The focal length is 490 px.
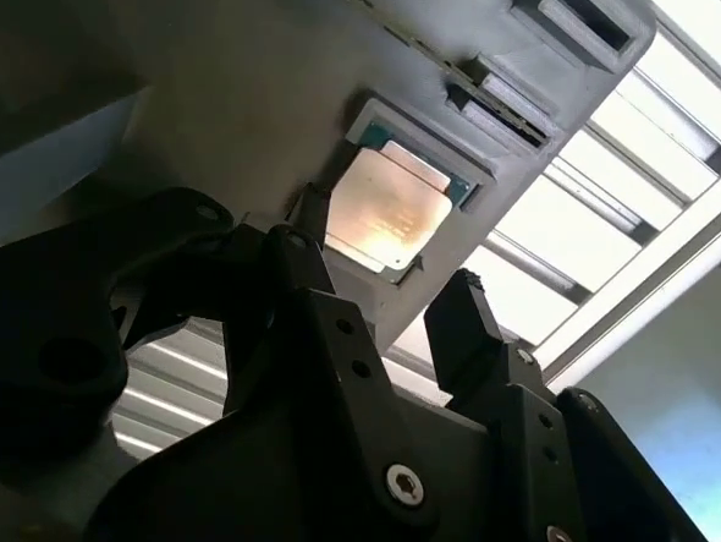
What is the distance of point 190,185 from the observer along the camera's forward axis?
194mm

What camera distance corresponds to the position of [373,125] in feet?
0.560

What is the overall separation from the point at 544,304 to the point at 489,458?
0.164m

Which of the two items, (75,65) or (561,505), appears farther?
(75,65)

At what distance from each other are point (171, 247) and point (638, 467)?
101mm

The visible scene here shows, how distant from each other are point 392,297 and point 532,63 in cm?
11.1

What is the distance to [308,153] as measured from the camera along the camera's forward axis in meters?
0.187

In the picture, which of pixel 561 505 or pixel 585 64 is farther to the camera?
pixel 585 64

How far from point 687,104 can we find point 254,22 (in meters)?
0.166

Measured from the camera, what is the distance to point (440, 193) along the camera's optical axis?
18.0cm

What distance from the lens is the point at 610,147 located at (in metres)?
0.193

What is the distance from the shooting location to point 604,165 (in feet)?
0.646

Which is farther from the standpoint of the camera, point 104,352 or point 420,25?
point 420,25

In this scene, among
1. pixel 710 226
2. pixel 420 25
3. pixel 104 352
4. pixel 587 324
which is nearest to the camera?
pixel 104 352

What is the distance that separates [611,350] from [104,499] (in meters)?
0.248

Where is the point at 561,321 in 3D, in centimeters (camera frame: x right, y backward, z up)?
(10.1, -23.9, -2.5)

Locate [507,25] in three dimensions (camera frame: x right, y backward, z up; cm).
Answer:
(5.0, -16.2, 8.4)

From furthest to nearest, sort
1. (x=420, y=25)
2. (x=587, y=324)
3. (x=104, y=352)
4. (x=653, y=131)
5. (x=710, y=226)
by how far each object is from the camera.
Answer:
(x=587, y=324), (x=710, y=226), (x=653, y=131), (x=420, y=25), (x=104, y=352)

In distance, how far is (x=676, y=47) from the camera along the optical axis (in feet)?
0.566

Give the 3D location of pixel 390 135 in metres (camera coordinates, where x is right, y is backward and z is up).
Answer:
(0.011, -0.173, 0.049)

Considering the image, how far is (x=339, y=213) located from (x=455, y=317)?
6.6 cm

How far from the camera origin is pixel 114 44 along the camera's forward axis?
167mm

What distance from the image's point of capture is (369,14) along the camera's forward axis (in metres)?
0.161
